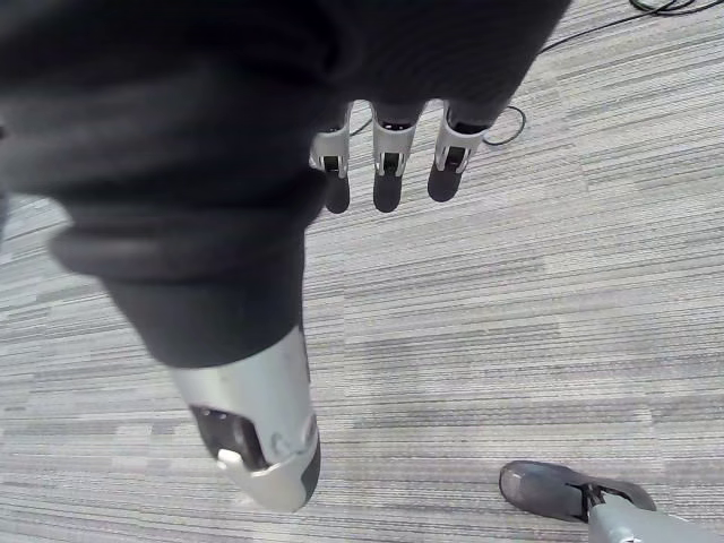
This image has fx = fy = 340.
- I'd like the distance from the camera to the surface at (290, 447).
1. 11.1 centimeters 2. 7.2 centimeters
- 2. 7.2 centimeters
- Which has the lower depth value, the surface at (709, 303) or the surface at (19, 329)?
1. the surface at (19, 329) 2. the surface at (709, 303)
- 2. the surface at (709, 303)
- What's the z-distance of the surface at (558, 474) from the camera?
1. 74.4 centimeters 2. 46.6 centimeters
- 2. 46.6 centimeters
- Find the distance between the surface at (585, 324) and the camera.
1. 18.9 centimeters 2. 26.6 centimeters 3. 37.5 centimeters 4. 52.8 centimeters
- 4. 52.8 centimeters
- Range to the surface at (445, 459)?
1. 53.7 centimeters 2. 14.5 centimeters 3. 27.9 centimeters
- 1. 53.7 centimeters
